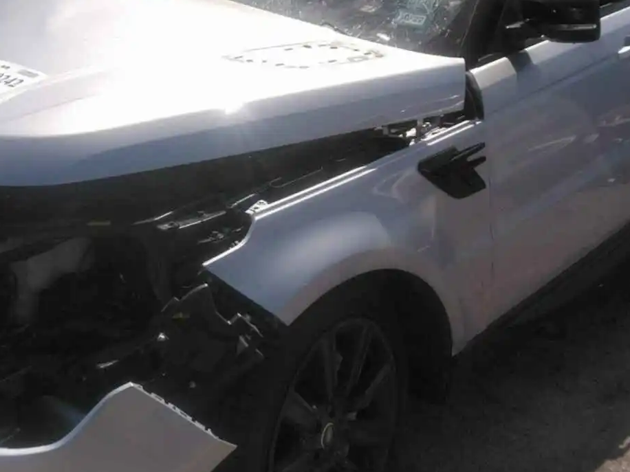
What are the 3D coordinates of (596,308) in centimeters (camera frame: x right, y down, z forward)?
(123, 31, 421)

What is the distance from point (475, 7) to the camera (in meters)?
2.81

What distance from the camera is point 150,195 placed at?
214 cm

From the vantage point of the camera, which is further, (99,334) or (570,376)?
(570,376)

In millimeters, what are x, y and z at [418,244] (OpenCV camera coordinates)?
(271, 21, 2500)

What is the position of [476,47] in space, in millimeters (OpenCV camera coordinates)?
(478, -561, 2773)

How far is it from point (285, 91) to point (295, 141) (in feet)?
0.44

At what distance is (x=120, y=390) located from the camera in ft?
6.19

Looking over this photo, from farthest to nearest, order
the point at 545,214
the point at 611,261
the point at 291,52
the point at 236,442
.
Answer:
the point at 611,261
the point at 545,214
the point at 291,52
the point at 236,442

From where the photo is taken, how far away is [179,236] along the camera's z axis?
2.09 metres

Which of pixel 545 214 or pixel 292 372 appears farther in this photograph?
pixel 545 214

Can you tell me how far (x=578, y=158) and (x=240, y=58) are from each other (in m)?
1.29

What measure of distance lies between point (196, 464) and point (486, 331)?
4.08ft

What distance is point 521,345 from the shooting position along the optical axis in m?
3.48

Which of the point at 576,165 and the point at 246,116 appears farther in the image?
the point at 576,165

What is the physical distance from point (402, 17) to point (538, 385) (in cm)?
154

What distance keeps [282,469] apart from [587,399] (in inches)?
63.1

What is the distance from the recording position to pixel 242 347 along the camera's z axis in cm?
206

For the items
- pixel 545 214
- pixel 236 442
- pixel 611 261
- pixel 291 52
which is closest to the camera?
pixel 236 442

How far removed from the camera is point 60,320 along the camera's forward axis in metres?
2.17

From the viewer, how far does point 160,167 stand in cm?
212

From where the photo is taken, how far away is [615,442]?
3.28 metres

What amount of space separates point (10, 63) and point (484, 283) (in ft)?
4.88
